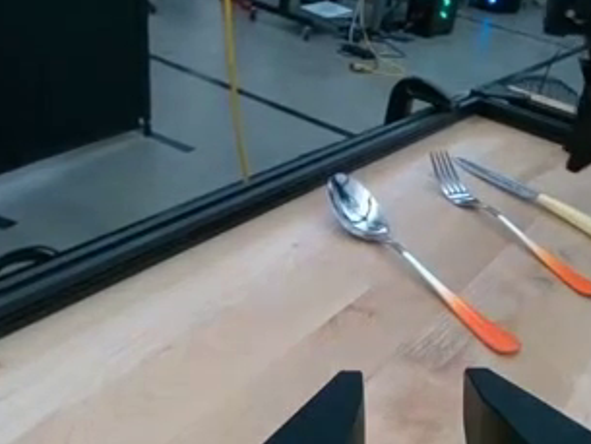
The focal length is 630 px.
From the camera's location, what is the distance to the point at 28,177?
7.482ft

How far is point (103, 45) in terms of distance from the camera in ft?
8.304

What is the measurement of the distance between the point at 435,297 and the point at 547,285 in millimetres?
96

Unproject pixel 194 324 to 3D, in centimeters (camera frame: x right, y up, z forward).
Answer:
(-5.8, -6.0, 36.9)

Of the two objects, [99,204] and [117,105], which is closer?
[99,204]

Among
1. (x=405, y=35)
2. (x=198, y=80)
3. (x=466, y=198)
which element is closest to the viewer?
(x=466, y=198)

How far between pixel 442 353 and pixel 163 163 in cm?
222.8

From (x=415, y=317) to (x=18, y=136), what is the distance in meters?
2.172

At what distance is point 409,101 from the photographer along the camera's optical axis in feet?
2.503

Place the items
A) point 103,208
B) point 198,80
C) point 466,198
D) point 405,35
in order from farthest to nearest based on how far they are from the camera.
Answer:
1. point 405,35
2. point 198,80
3. point 103,208
4. point 466,198

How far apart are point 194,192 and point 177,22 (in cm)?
222.9

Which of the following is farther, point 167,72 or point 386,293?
point 167,72

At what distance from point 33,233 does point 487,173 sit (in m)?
1.658

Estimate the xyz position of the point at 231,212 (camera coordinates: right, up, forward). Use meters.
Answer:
(-0.046, 0.006, 0.474)

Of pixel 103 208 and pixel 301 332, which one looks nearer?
pixel 301 332

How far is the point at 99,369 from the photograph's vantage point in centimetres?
33.0

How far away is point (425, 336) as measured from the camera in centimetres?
38.1

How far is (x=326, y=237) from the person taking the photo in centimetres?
47.3

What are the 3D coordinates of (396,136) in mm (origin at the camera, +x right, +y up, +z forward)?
(104, 86, 648)

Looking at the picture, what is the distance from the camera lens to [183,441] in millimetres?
294

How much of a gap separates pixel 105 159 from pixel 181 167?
28.4 centimetres

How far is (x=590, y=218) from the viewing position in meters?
0.534

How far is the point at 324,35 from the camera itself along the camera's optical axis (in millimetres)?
4379
